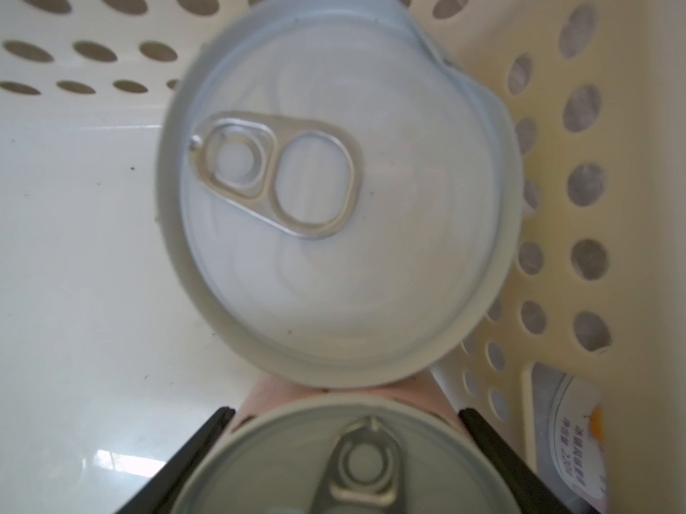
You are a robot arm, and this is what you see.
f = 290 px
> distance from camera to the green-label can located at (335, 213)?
Roughly 0.060m.
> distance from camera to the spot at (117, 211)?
Roughly 0.107m.
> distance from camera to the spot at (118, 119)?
Roughly 0.104m.
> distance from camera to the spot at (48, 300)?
Roughly 0.105m.
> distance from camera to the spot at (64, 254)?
Roughly 0.105m.
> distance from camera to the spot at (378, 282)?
Roughly 0.064m.
